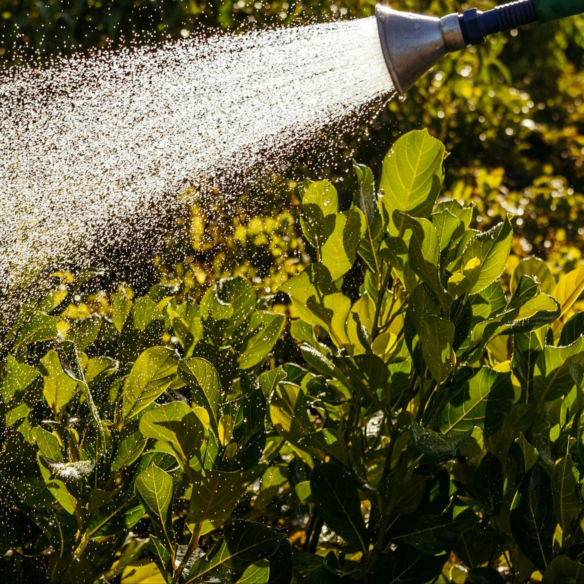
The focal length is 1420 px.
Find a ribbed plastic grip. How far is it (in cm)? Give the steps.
Location: (497, 20)
Endpoints: (461, 30), (535, 9)
Apparent size = √((535 − 461)² + (30 − 9)²) = 77 px
Real size ≈ 7.0 cm
Depth = focal length × real size / apparent size = 1420 × 7.0 / 77 = 129.1 cm
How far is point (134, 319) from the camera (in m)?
1.241
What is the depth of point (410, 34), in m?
1.309
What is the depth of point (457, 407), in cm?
111.5
